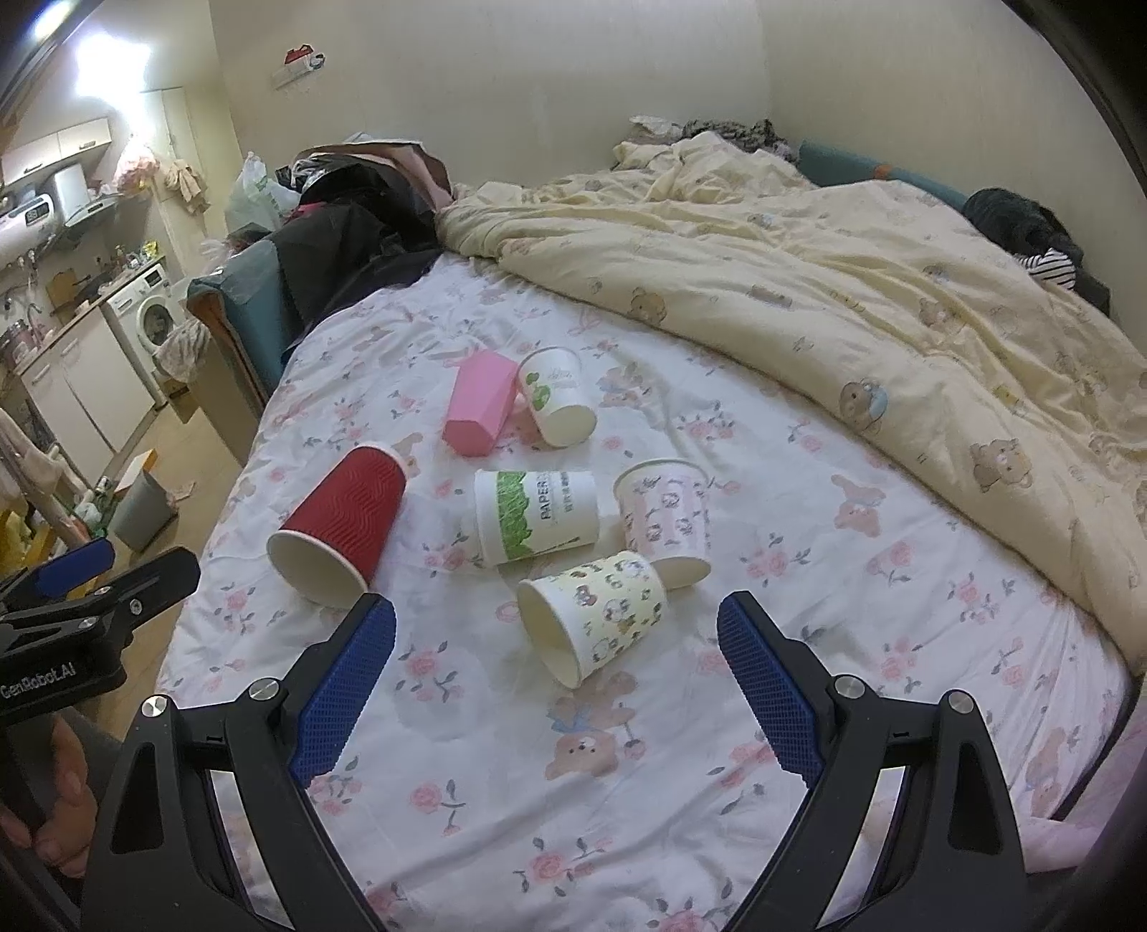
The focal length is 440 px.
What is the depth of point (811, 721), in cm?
6.1
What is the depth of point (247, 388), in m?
0.551
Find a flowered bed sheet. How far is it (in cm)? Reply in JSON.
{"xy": [472, 804], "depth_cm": 20.1}
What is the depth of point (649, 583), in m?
0.249
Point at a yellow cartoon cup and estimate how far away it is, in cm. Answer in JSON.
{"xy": [587, 613], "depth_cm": 22.6}
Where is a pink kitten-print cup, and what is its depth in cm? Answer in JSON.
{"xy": [659, 496], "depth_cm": 28.1}
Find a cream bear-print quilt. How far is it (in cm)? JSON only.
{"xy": [866, 296], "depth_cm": 43.6}
